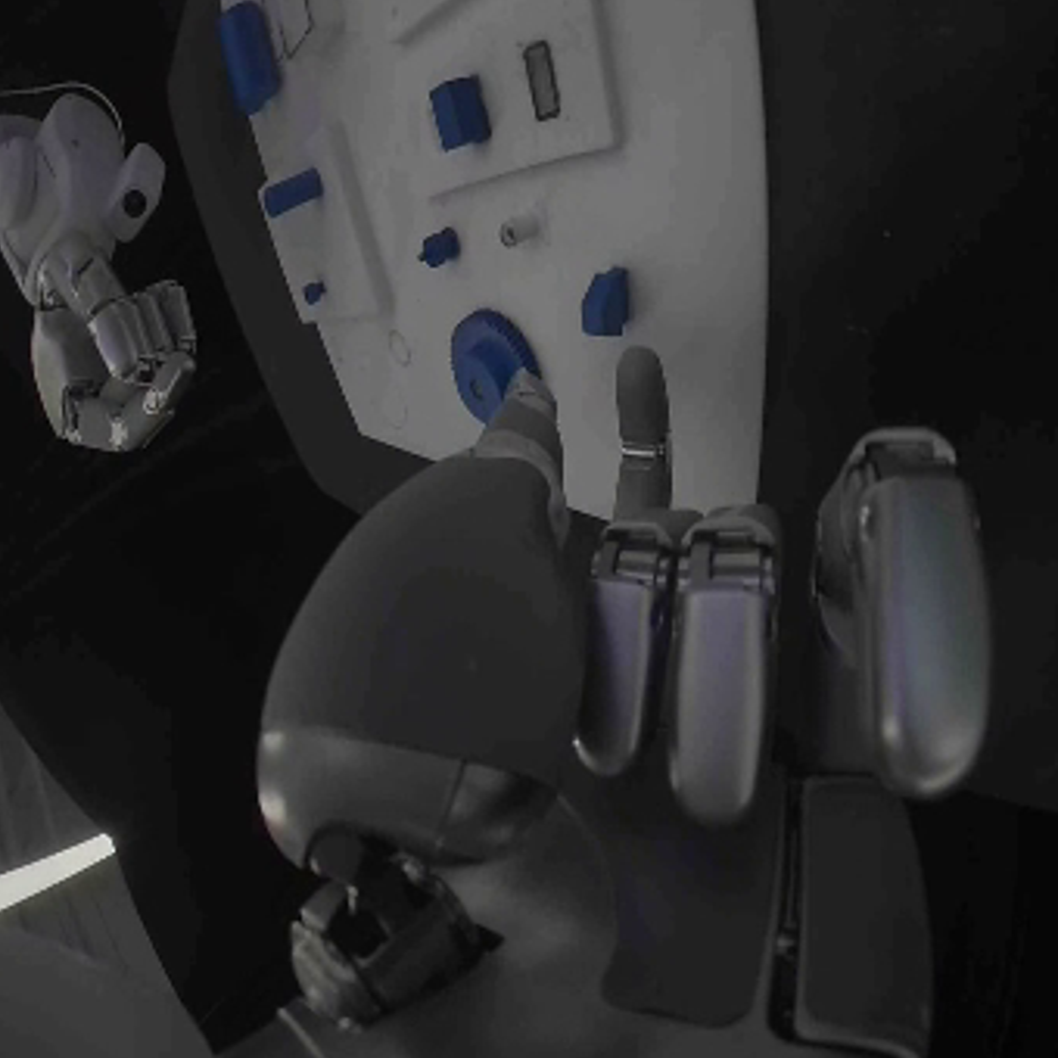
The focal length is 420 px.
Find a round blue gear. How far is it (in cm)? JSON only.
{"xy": [493, 350], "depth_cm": 21.6}
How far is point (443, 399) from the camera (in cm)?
28.7
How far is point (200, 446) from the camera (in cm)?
109.0
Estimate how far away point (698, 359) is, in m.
0.167
